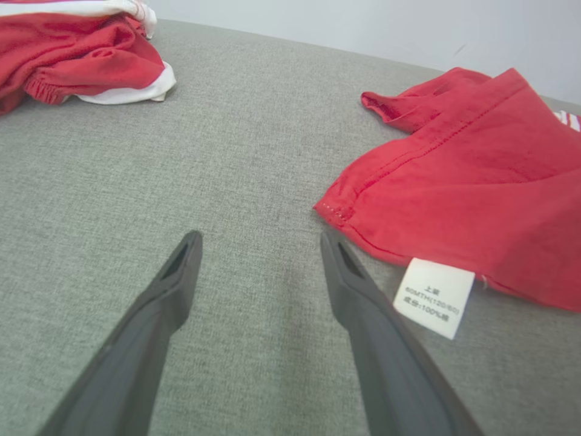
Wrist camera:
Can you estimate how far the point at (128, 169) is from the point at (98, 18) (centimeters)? about 11.3cm
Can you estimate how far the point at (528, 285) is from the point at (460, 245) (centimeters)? about 3.9cm
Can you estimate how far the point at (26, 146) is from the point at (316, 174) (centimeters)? about 18.5cm
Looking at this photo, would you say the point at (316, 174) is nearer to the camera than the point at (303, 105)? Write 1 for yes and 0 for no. 1
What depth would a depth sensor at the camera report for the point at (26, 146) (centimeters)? about 16.6cm
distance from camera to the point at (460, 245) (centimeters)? about 14.9cm
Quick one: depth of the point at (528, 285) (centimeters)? about 15.0cm
